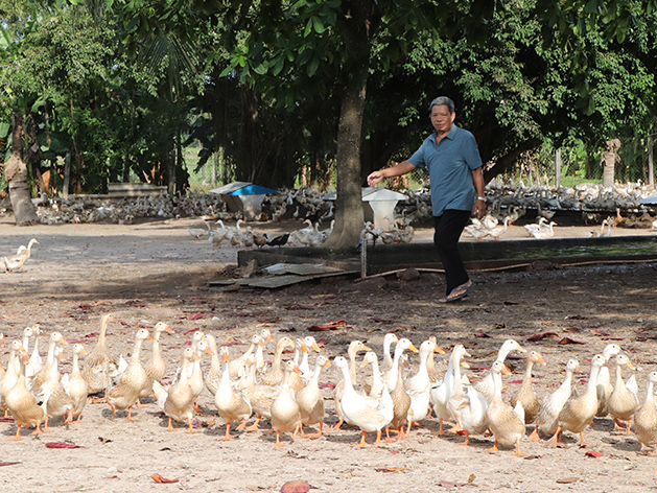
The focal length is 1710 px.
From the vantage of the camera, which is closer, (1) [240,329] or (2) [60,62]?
(1) [240,329]

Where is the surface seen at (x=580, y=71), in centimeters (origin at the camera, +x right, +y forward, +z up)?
(379, 2576, 264)

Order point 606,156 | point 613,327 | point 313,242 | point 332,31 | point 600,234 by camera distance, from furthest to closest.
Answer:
point 606,156 → point 600,234 → point 313,242 → point 332,31 → point 613,327

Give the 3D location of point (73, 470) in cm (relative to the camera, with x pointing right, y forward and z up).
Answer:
(-124, 831, -109)

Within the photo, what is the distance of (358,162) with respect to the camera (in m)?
27.9

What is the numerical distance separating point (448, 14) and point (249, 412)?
12.6 meters

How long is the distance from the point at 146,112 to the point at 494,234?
33.7 metres

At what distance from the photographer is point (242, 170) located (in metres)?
65.6

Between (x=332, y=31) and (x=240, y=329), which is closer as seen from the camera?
(x=240, y=329)

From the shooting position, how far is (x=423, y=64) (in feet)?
140

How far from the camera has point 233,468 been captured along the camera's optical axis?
843 cm

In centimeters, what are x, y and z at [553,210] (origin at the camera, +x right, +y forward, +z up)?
(690, 5251, 111)

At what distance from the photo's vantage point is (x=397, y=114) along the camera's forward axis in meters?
47.8

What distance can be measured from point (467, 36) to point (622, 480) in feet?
51.3

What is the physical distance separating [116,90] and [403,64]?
82.5ft

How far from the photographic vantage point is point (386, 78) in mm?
46103

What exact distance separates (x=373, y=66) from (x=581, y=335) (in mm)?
25664

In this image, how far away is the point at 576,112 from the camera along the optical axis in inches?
1805

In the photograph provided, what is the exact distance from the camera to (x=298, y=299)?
20420 millimetres

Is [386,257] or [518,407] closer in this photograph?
[518,407]

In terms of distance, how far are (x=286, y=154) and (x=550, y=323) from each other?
50566 millimetres

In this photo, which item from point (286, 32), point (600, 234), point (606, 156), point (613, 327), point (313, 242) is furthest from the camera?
point (606, 156)

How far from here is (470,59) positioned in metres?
43.5
